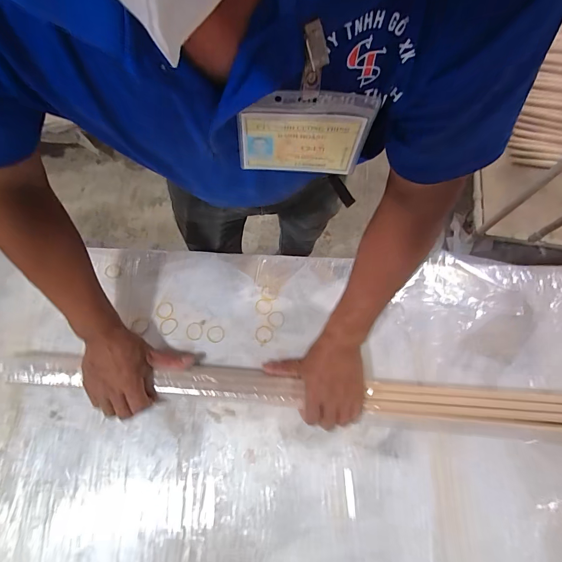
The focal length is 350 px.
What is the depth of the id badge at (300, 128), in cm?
27.1
